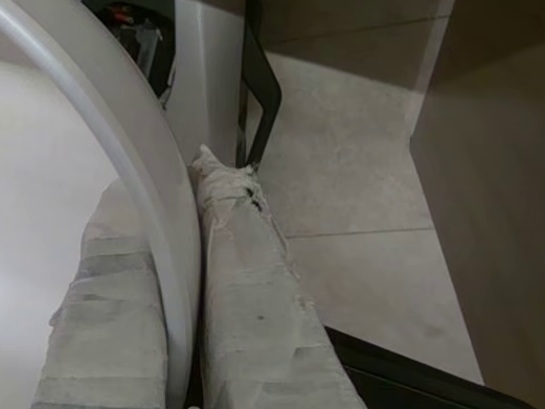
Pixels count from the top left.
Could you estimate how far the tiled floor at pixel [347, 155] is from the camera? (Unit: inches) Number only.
42.1
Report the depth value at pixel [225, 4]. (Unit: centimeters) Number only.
76.5
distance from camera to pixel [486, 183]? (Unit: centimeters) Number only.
65.8
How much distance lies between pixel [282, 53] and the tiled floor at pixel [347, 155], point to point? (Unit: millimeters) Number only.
190
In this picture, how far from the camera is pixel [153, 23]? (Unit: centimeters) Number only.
81.5
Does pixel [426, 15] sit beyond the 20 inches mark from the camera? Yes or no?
yes
